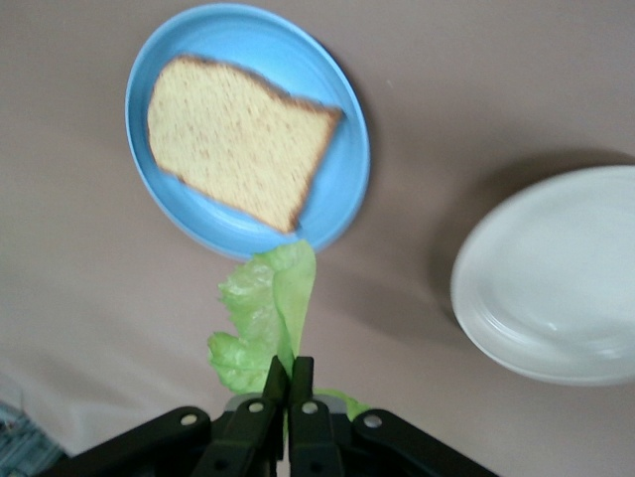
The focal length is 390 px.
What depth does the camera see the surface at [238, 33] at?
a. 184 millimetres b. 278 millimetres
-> b
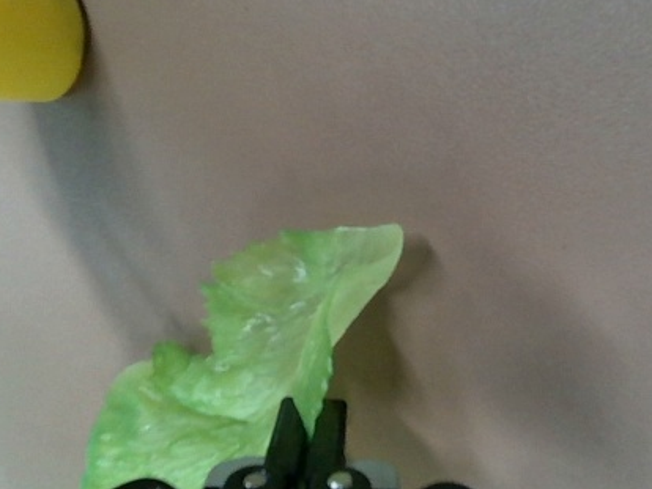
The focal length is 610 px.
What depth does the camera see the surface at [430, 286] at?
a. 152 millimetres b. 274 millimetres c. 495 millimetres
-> a
